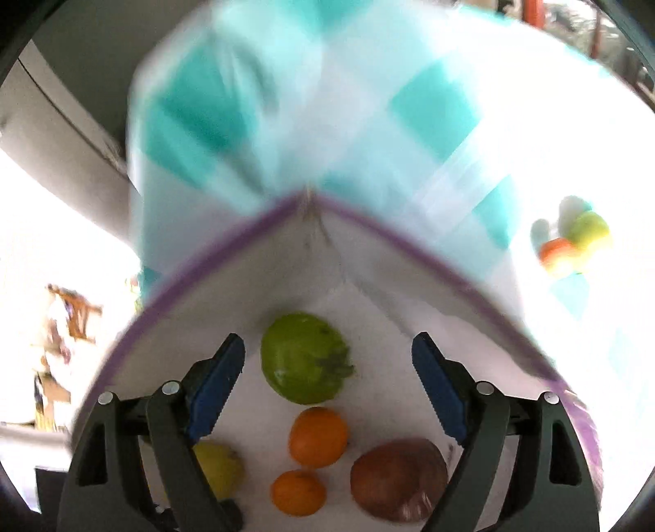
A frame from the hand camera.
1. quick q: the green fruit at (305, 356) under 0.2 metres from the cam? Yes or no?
Yes
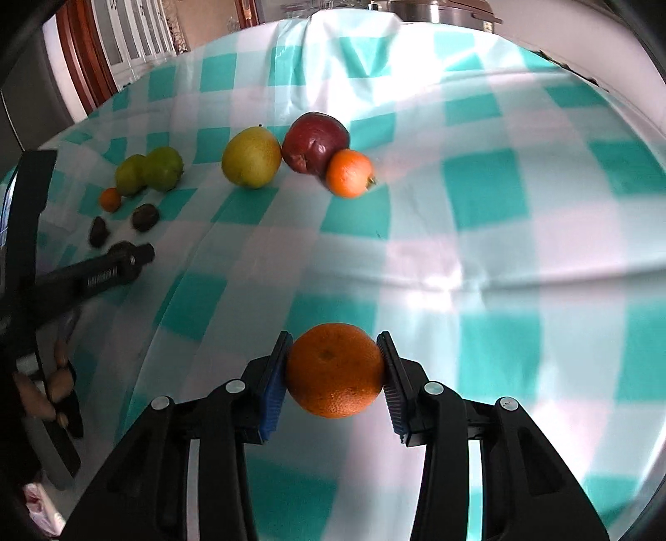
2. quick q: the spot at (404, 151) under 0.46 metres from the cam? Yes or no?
Yes
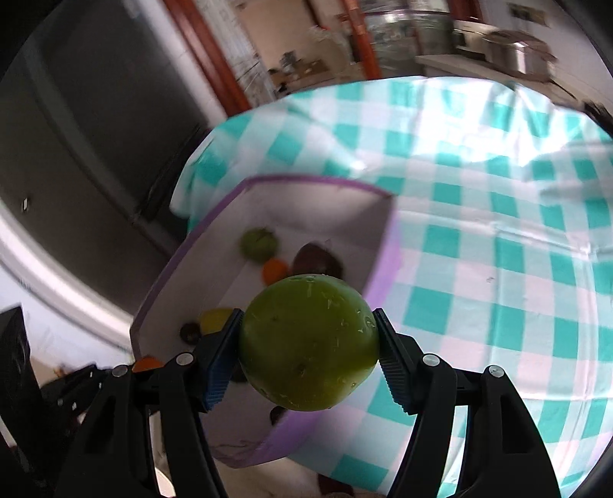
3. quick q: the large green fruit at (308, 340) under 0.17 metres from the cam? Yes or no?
Yes
